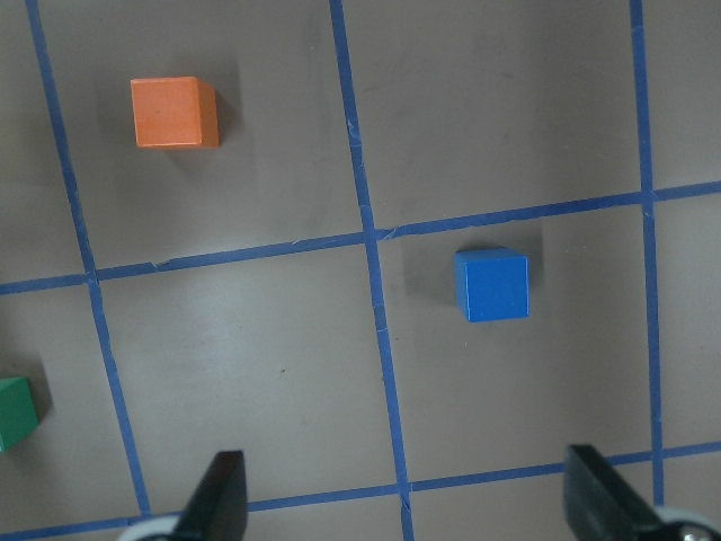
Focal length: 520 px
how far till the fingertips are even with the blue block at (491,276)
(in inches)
Roughly 9.8 in
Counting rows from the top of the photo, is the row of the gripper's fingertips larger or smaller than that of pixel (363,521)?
Smaller
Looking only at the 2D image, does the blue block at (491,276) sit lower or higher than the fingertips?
Higher
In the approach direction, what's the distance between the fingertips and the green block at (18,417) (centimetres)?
Roughly 28.6 cm
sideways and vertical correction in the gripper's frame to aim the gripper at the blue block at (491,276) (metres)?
0.087 m right, 0.026 m up
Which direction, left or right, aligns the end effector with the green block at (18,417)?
Left
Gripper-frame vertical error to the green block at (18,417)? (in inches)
4.1 in down
